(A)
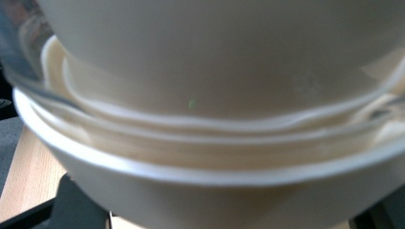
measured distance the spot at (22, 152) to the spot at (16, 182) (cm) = 6
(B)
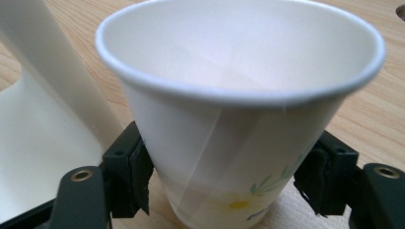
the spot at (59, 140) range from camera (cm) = 11
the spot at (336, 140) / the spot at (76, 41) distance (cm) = 22
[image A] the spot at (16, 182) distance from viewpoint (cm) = 25
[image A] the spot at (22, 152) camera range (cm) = 29
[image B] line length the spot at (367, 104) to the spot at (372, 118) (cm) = 1
